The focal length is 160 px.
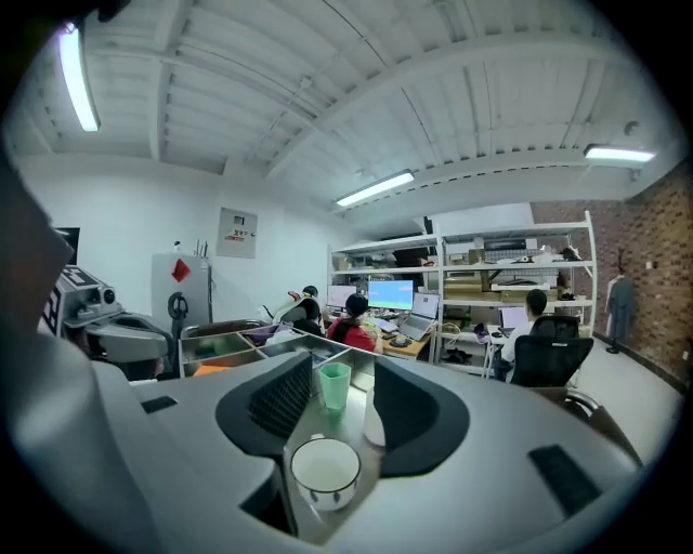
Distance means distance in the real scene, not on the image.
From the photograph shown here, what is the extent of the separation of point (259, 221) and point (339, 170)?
1345 mm

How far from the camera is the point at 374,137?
59.55 inches

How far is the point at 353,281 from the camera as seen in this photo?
3438 mm

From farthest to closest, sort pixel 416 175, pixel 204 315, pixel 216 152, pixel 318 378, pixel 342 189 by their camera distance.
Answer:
pixel 342 189 → pixel 416 175 → pixel 216 152 → pixel 204 315 → pixel 318 378

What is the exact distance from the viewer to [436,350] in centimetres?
180.6

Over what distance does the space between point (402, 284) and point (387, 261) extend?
2150mm

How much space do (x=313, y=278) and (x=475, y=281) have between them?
2396 mm

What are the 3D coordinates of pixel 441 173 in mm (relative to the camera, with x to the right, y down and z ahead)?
(1374, -1414, 1878)

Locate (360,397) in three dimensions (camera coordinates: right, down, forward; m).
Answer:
(0.042, 0.317, 0.357)

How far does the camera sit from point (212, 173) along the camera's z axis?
156.6cm

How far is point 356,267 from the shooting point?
3.103 meters

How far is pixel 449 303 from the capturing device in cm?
174.3

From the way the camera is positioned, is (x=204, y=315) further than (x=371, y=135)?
No

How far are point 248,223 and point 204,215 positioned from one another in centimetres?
56.3

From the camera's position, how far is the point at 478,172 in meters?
1.585

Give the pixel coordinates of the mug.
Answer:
(325, 472)

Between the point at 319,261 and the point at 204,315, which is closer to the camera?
the point at 204,315

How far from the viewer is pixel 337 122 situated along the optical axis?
3.749ft
